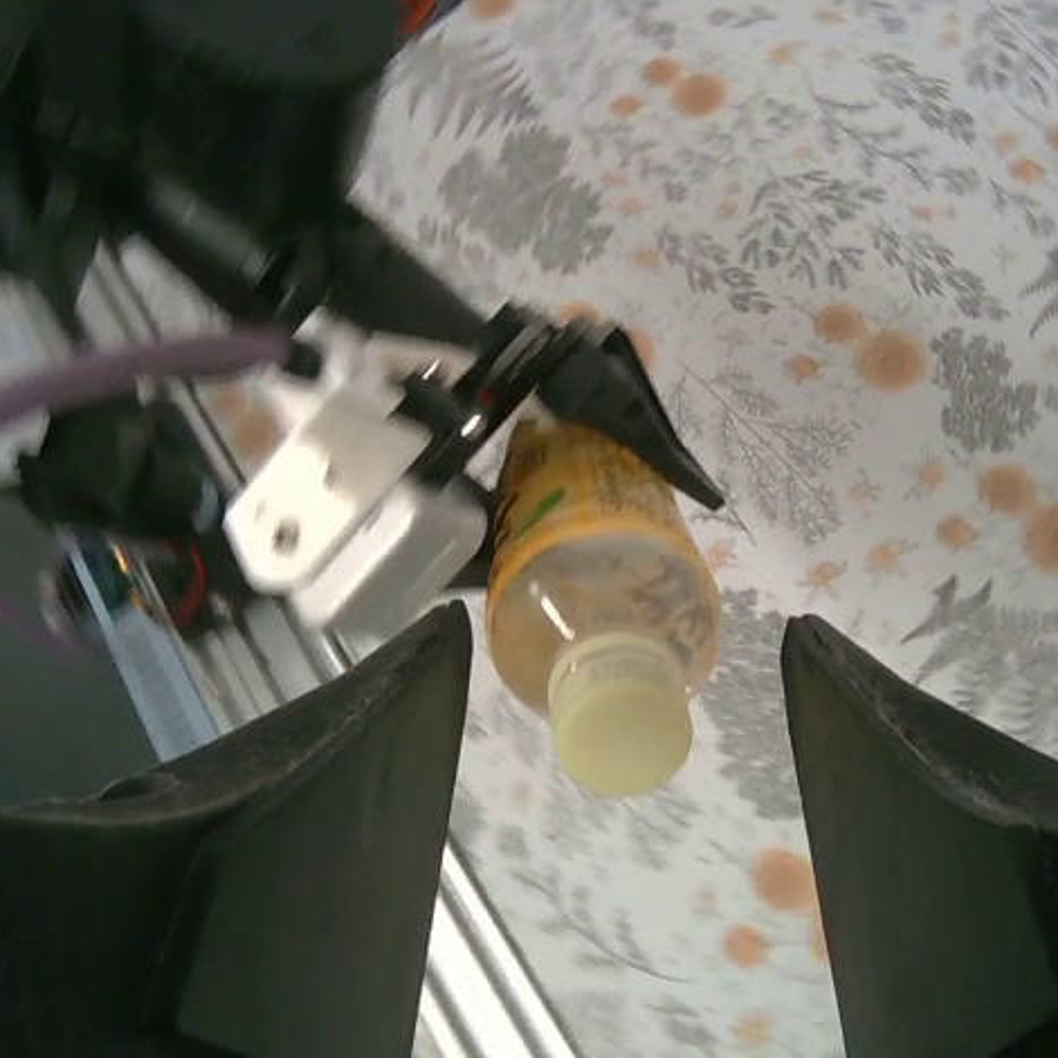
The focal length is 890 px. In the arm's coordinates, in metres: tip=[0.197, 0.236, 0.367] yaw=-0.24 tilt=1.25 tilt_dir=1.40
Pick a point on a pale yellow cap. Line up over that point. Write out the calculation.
Pale yellow cap: at (621, 722)
Going straight down, the gripper lands at: (672, 680)
Offset right in the picture ≈ -0.010 m
Offset up in the picture ≈ -0.009 m
Picture right, in the arm's axes = (cos(yaw), sin(yaw)) = (cos(-0.24), sin(-0.24)) = (0.971, -0.238)
Picture up, in the arm's axes = (-sin(yaw), cos(yaw)) = (0.238, 0.971)
Move = offset right · picture right + offset up · picture up = -0.010 · (0.971, -0.238) + (-0.009) · (0.238, 0.971) = (-0.012, -0.006) m
New position = tip + move = (0.197, 0.236) + (-0.012, -0.006) = (0.185, 0.230) m
Length of the move = √((-0.012)² + (-0.006)²) = 0.013 m
Lined up before the move (within 0.02 m)? 0.013 < 0.02, so yes
